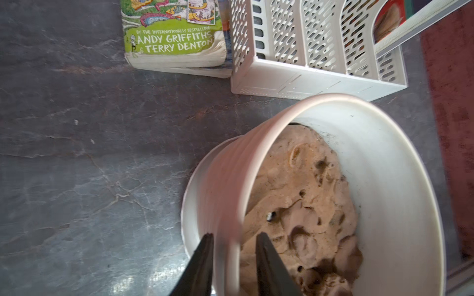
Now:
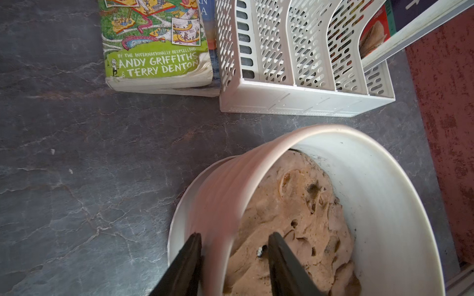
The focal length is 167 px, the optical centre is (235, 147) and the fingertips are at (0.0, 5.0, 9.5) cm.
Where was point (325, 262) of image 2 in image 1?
[330, 233]
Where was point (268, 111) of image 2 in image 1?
[278, 94]
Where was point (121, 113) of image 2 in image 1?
[138, 89]
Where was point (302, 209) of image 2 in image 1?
[310, 181]
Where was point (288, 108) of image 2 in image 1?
[298, 92]
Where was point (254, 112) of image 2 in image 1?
[264, 94]
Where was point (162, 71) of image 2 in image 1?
[178, 48]
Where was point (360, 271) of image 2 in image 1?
[363, 244]
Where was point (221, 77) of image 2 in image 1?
[233, 59]
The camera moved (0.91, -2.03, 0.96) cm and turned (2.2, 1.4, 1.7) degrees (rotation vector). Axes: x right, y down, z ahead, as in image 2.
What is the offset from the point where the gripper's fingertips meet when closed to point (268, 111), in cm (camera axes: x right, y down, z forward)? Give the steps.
In image 1: (278, 94)
Lens distortion: small, but non-square pixels can throw off triangulation
Depth by eye ≈ 29.9 cm
Right of the camera ≈ 6.0 cm
Down from the camera ≈ -6.1 cm
From the fingertips = (right, down, depth) − fingertips = (6.0, -6.1, 29.9) − (0.0, 5.0, 9.5) = (6.0, -11.1, 20.4) cm
Between the fingers? no
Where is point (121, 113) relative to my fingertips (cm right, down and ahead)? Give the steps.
In image 1: (138, 89)
Lens distortion: small, but non-square pixels can throw off triangulation
Depth by eye ≈ 22.8 cm
Right of the camera ≈ -15.6 cm
Down from the camera ≈ -4.3 cm
From the fingertips = (right, down, depth) − fingertips = (-15.6, -4.3, 22.8) − (0.0, 5.0, 9.5) = (-15.6, -9.3, 13.3) cm
Between the fingers? no
